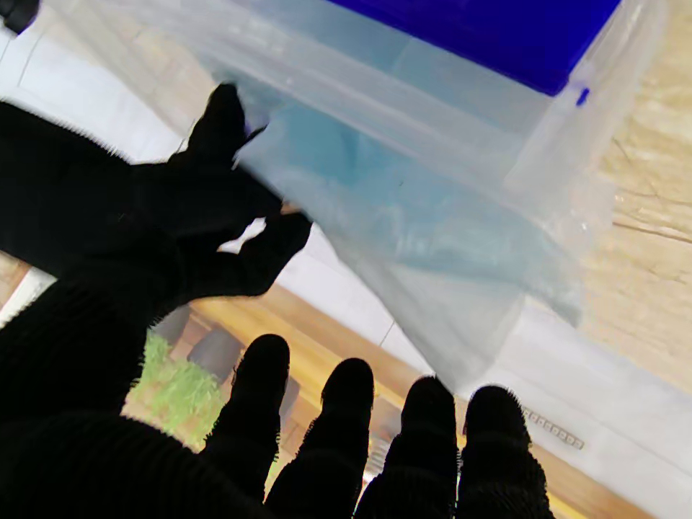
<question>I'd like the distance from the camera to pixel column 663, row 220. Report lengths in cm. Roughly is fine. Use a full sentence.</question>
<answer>The z-distance from the camera to pixel column 663, row 220 is 18 cm.</answer>
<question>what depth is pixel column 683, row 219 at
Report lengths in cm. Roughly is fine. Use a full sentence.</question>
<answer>From where the picture was taken, pixel column 683, row 219 is about 17 cm away.</answer>
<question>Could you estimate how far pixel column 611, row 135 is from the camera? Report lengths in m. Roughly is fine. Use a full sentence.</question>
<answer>The camera is separated from pixel column 611, row 135 by 0.16 m.</answer>
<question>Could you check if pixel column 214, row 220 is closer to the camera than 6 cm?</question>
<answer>no</answer>
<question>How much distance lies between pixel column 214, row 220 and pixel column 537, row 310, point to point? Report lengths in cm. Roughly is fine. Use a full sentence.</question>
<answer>Pixel column 214, row 220 and pixel column 537, row 310 are 38 cm apart.</answer>
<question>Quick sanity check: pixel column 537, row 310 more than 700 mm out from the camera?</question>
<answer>no</answer>
